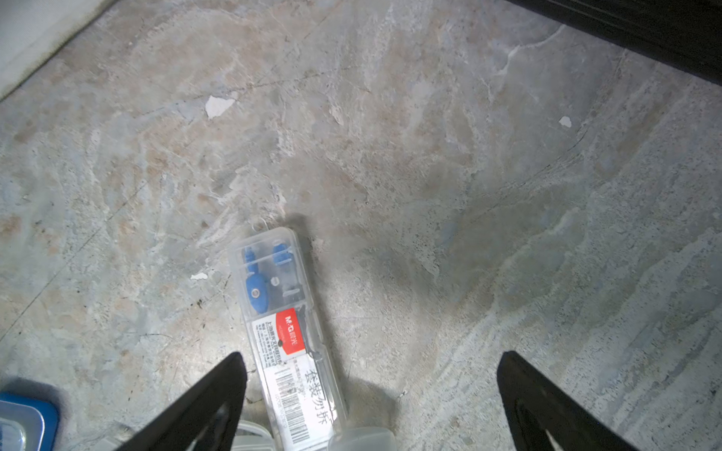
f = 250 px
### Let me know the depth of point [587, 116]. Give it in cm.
18.3cm

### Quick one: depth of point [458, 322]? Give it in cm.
17.2cm

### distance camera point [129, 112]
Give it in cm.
18.2cm

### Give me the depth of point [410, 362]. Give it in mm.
170mm

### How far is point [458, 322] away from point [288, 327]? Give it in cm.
11.1cm

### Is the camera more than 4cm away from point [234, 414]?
yep

